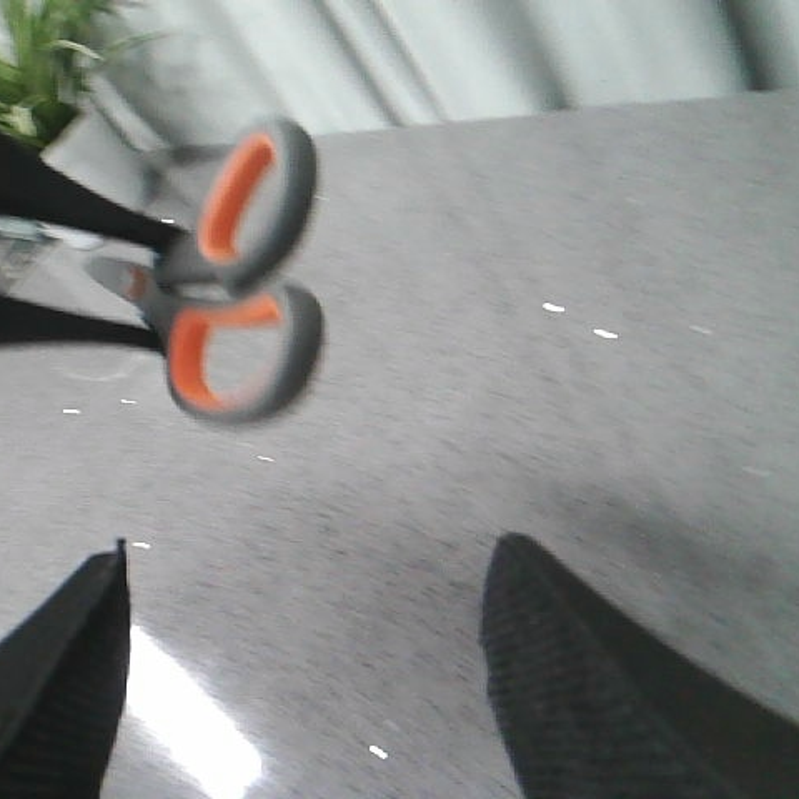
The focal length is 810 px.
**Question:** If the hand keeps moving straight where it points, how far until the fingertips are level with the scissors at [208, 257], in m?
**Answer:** Roughly 0.132 metres.

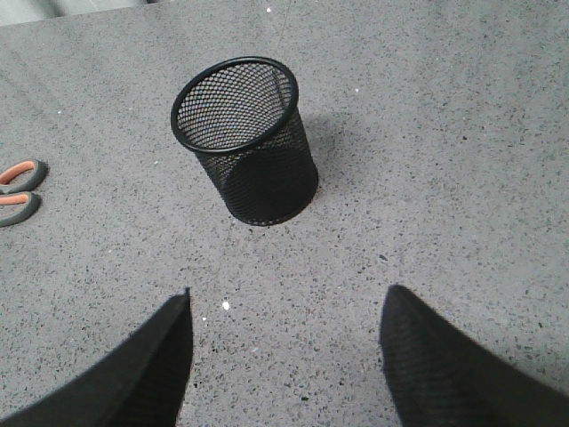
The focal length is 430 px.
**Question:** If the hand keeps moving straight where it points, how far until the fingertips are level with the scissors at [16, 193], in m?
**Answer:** Roughly 0.312 metres.

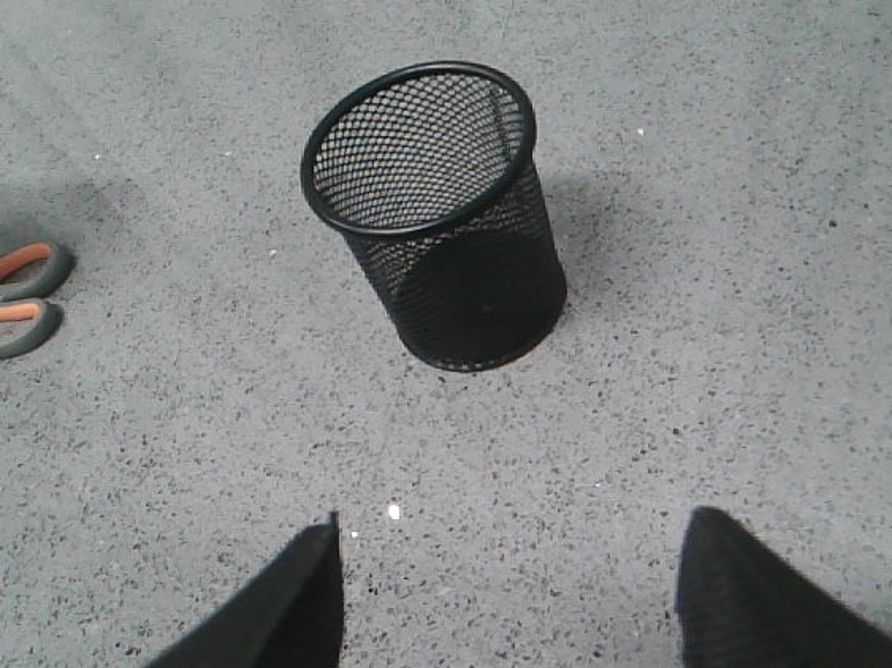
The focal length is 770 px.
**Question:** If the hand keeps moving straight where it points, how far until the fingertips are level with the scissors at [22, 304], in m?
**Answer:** Roughly 0.307 metres.

